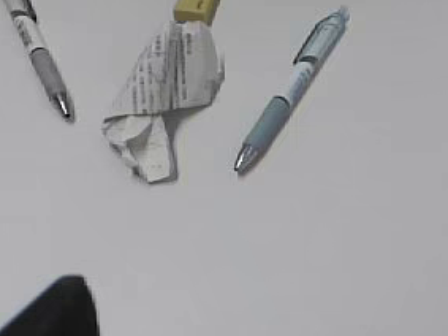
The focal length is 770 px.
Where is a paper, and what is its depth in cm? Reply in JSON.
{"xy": [179, 70], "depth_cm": 42.9}
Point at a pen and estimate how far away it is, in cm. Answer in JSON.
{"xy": [330, 30], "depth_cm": 47.6}
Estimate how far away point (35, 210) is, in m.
0.399
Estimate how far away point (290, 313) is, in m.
0.366
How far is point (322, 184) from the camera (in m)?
0.412
